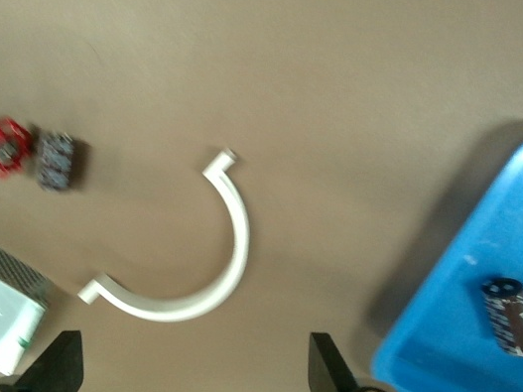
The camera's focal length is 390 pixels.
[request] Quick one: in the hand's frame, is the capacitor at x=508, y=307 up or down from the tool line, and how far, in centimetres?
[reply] Down by 3.3 cm
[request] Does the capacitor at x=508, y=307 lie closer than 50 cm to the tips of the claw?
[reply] Yes
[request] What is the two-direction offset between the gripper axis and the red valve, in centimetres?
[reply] Left by 17.1 cm, up by 10.2 cm
